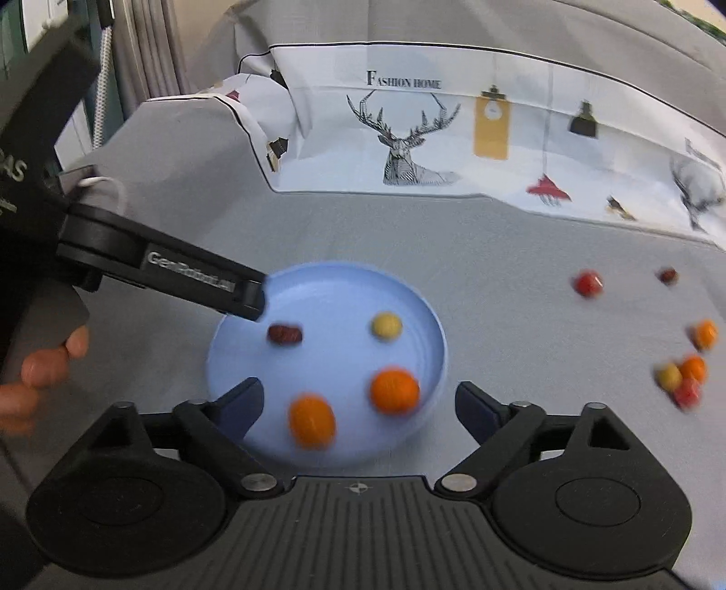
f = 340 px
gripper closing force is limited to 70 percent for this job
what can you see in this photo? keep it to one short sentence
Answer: a blue plate with small fruits on it, more small fruits on a grey cloth with a printed deer border, and black gripper parts, with some fingers at the left.
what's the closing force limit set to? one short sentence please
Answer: the closing force limit is 70 percent.
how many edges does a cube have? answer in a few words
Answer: twelve edges
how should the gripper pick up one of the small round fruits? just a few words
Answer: gently, with a light squeeze
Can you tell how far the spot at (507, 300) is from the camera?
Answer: approximately 33.4 centimeters
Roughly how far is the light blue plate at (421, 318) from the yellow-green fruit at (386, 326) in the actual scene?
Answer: approximately 3.3 centimeters
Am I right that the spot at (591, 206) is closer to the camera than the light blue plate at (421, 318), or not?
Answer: no
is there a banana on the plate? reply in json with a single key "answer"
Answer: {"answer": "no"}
